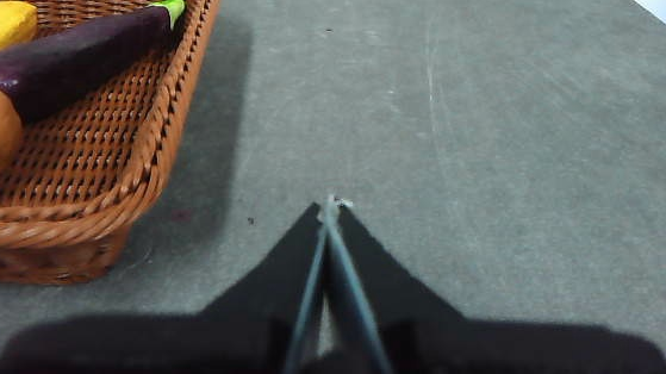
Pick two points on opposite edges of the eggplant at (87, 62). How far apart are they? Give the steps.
Real size ≈ 4.0 cm
Edges: (75, 27), (97, 89)
Size in the image = √((97 − 75)² + (89 − 27)²) = 66 px
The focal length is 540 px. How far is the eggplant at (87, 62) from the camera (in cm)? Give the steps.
Depth = focal length × real size / size in the image = 540 × 4.0 / 66 = 32.7 cm
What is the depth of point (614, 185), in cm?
34.1
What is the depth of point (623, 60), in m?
0.495
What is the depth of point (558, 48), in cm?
50.2
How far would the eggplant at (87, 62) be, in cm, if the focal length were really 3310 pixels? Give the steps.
Depth = focal length × real size / size in the image = 3310 × 4.0 / 66 = 200.6 cm
